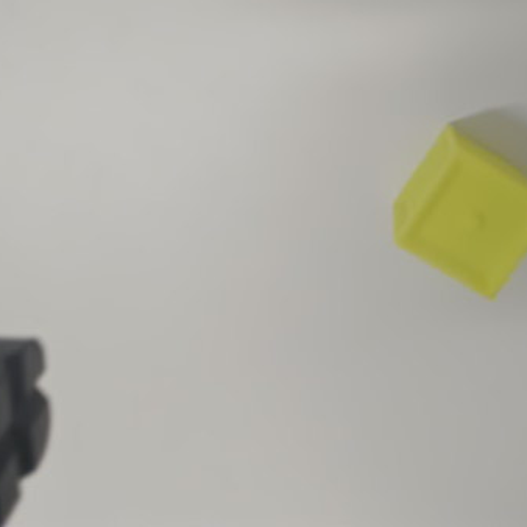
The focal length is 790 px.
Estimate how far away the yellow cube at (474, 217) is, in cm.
39.2
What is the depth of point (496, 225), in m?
0.359
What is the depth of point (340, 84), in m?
0.399
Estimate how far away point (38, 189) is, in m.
0.414
